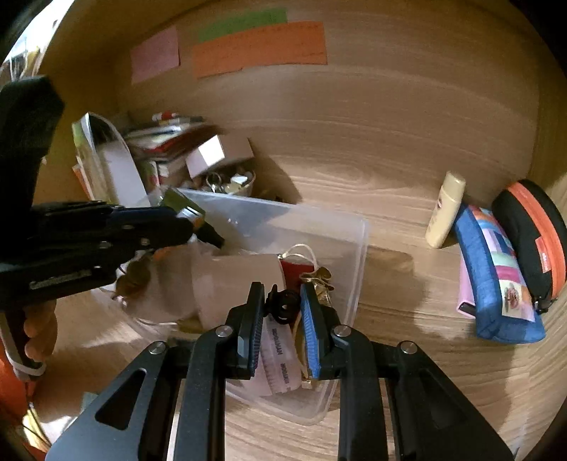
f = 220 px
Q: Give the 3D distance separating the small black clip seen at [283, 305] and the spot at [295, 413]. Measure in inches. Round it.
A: 2 in.
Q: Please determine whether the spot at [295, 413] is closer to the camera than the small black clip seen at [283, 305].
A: Yep.
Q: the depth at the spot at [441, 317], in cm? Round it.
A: 17 cm.
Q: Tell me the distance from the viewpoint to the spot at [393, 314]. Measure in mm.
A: 183 mm.
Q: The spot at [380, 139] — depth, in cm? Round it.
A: 24 cm.
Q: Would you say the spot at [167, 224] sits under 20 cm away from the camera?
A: Yep.
